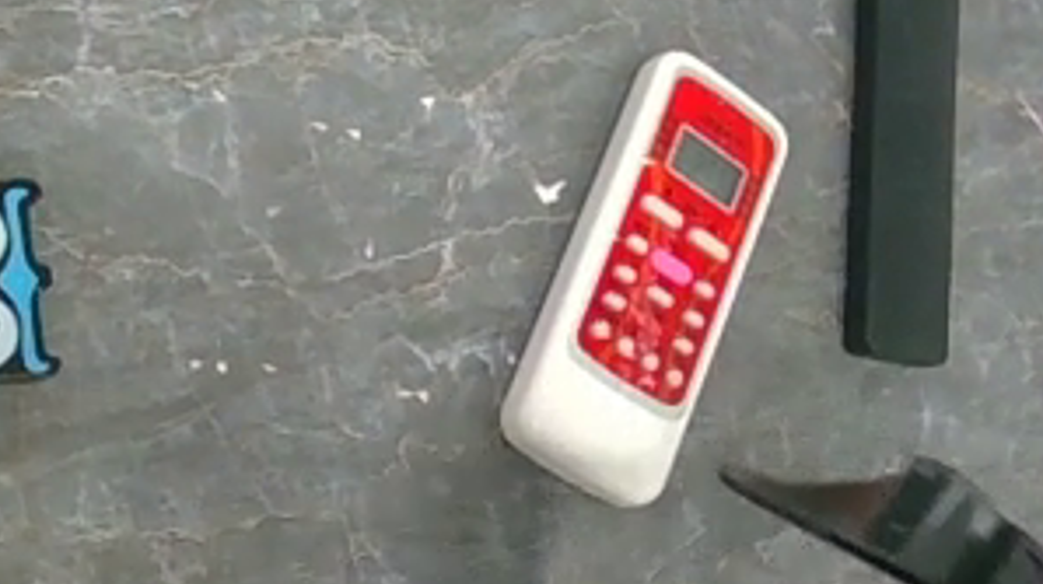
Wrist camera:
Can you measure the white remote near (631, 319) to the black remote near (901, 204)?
0.125m.
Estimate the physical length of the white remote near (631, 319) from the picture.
0.133m.
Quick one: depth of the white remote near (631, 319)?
0.436m.
